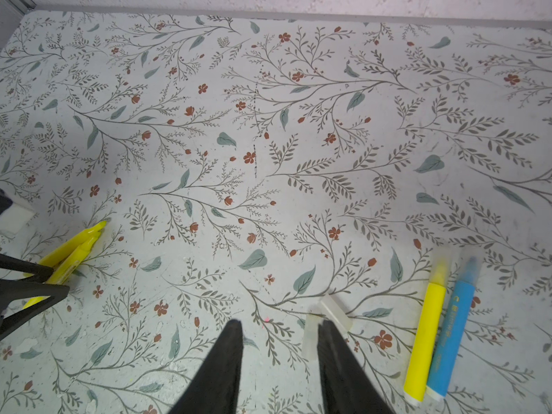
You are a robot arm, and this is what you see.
> Moving forward 3 centimeters along where it's aimed, does the hand stay short of the blue pen near (446, 350)? True or false?
True
> Sideways distance, fingertips to the yellow highlighter near (431, 314)? Round it.
Right: 14 centimeters
> if the hand moves 7 centimeters straight ahead, does it still fall short of the yellow pen near (81, 252)
True or false?
True
> Given the gripper's current pointing direction, how far ahead of the fingertips is the yellow highlighter near (431, 314)? Round it.
Roughly 9 centimeters
> How far sideways must you move the gripper to be aligned with the yellow pen near (81, 252)? Round it.
Left: 26 centimeters
> teleop check: sideways distance from claw to the blue pen near (446, 350)? Round it.
Right: 15 centimeters
